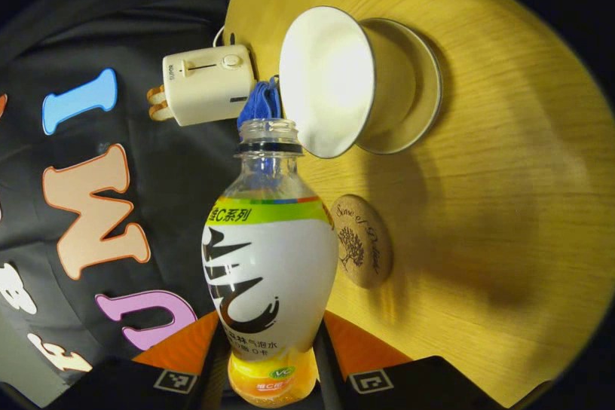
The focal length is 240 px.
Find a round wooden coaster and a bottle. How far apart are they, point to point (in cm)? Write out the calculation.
Round wooden coaster: at (372, 264), depth ~ 17.9 cm
Bottle: at (268, 229), depth ~ 7.8 cm
Gap in the image plane ~ 9.2 cm
Depth gap = 17.9 - 7.8 = 10.1 cm
Distance = sqrt(gap in the image plane**2 + depth gap**2) = sqrt(9.2**2 + 10.1**2) = 13.7 cm
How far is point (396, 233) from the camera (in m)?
0.15
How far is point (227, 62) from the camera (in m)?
0.31
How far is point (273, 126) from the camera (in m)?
0.09
